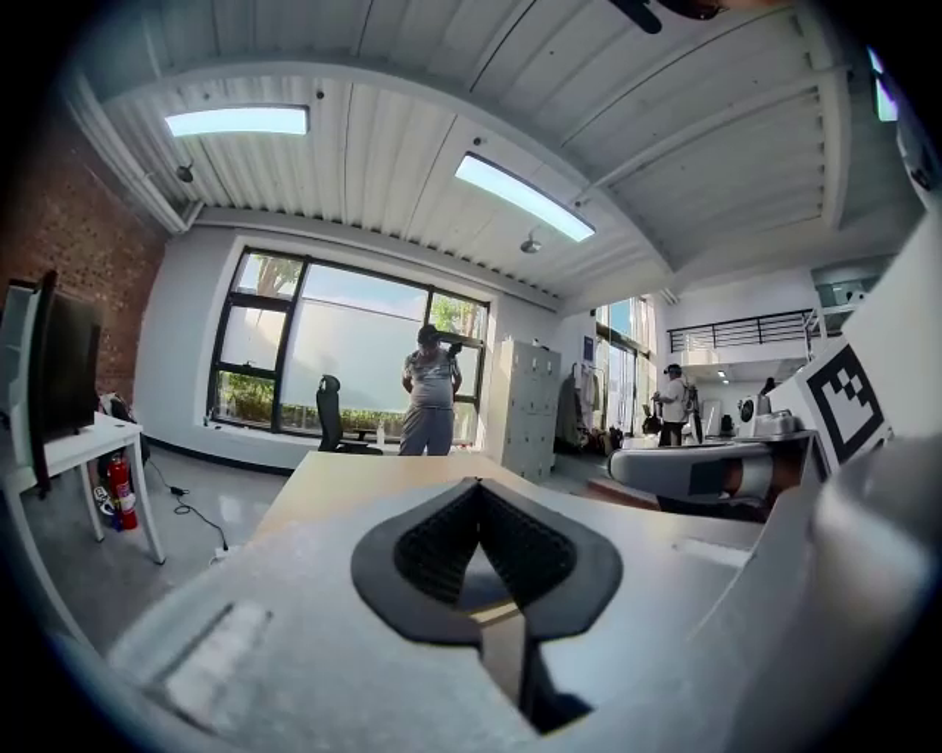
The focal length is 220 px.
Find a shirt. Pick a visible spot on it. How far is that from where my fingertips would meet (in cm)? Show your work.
Where the fingertips would meet: at (490, 471), depth ≈ 11.0 cm
Shirt: at (430, 377), depth ≈ 183.6 cm
Ahead = object depth - fingertip depth = 183.6 - 11.0 = 172.6 cm
Right of the fingertips ≈ -38.1 cm
Down from the fingertips ≈ 0.7 cm
Distance = √(ahead² + right² + down²) = √(172.6² + (-38.1)² + 0.7²) = 176.8 cm
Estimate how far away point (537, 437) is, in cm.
274.6
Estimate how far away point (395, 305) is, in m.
2.789
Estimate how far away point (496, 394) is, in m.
2.785
